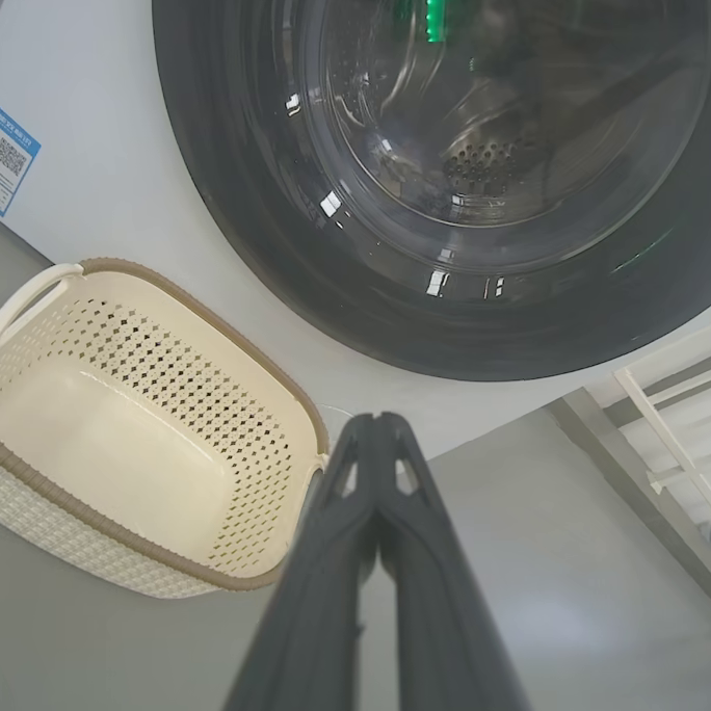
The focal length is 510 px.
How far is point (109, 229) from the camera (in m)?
0.48
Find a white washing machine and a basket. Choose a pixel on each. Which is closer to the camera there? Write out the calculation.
White washing machine: pixel (467, 176), depth ~ 44.5 cm
Basket: pixel (138, 451), depth ~ 52.0 cm
Comparison: 44.5 < 52.0
Closer: white washing machine
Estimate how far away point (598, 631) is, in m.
1.11
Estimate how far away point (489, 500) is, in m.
1.02
